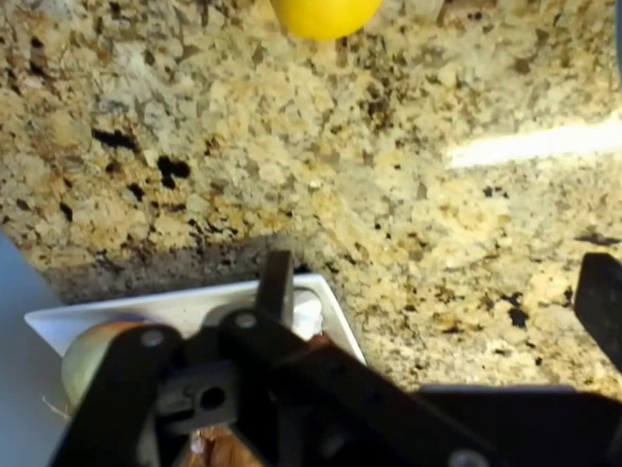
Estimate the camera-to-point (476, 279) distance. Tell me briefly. Relative to the camera, point (476, 279) sits at a depth of 36.4 cm.
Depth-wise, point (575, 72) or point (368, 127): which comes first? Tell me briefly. Looking at point (575, 72) and point (368, 127), what sits nearer the lens is point (575, 72).
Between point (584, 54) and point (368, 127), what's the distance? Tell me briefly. As the crow flies, point (584, 54) to point (368, 127) is 11.8 cm.
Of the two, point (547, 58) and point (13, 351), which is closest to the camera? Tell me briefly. Of point (13, 351) and point (547, 58), the one nearer the lens is point (547, 58).
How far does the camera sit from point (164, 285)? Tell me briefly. The camera is separated from point (164, 285) by 43.9 cm.
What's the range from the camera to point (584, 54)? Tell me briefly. Point (584, 54) is at a depth of 25.4 cm.
